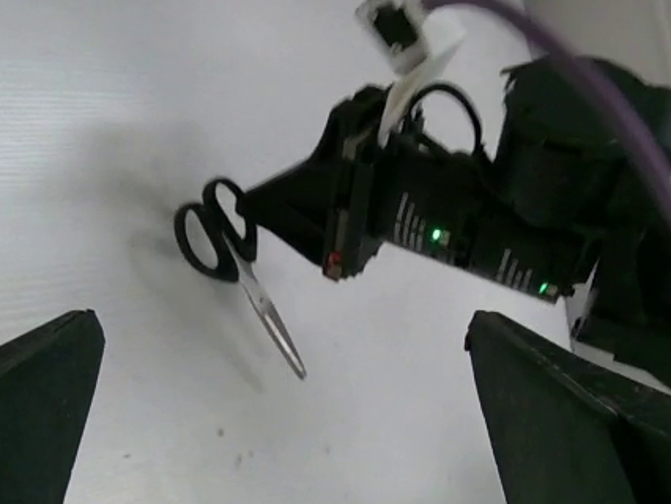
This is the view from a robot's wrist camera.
[INFO] the black-handled scissors @ <260, 307> depth estimate: 0.442m
[INFO] point <329, 378> depth estimate: 0.505m
[INFO] point <320, 148> depth estimate: 0.334m
[INFO] point <137, 457> depth estimate: 0.378m
[INFO] point <0, 454> depth estimate: 0.099m
[INFO] point <526, 424> depth estimate: 0.114m
